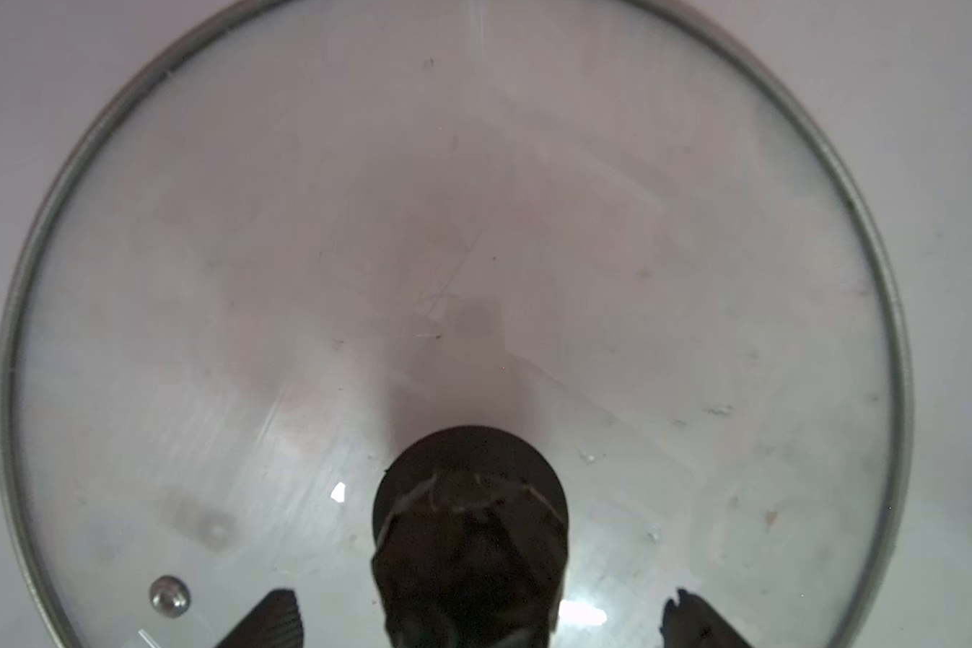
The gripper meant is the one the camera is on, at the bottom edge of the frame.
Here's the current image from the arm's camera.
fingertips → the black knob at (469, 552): 2cm
